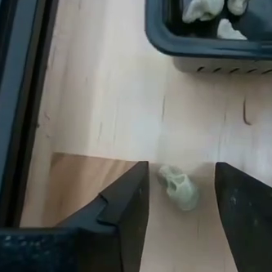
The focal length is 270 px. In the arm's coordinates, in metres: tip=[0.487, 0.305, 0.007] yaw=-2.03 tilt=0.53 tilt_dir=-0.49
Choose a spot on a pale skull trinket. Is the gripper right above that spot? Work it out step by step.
Pale skull trinket: pixel (179, 187)
Going straight down, the gripper lands at: (183, 173)
Offset right in the image ≈ -0.002 m
Offset up in the image ≈ -0.005 m
Image right, in the arm's axes = (cos(yaw), sin(yaw)) = (cos(-2.03), sin(-2.03)) = (-0.443, -0.896)
Image up, in the arm's axes = (-sin(yaw), cos(yaw)) = (0.896, -0.443)
Move = offset right · image right + offset up · image up = -0.002 · (-0.443, -0.896) + (-0.005) · (0.896, -0.443) = (-0.004, 0.004) m
Goal = tip + move = (0.487, 0.305) + (-0.004, 0.004) = (0.483, 0.309) m
Distance to move = √((-0.004)² + 0.004²) = 0.006 m
Lined up (within 0.02 m)? 0.006 < 0.02, so yes
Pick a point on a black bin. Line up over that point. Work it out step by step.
Black bin: pixel (263, 47)
Going straight down, the gripper lands at: (183, 173)
Offset right in the image ≈ 0.016 m
Offset up in the image ≈ 0.030 m
Image right, in the arm's axes = (cos(yaw), sin(yaw)) = (cos(-2.03), sin(-2.03)) = (-0.443, -0.896)
Image up, in the arm's axes = (-sin(yaw), cos(yaw)) = (0.896, -0.443)
Move = offset right · image right + offset up · image up = 0.016 · (-0.443, -0.896) + 0.030 · (0.896, -0.443) = (0.020, -0.028) m
Goal = tip + move = (0.487, 0.305) + (0.020, -0.028) = (0.507, 0.277) m
Distance to move = √(0.020² + (-0.028)²) = 0.034 m
Lined up to begin with (within 0.02 m)? 0.034 ≥ 0.02, so no
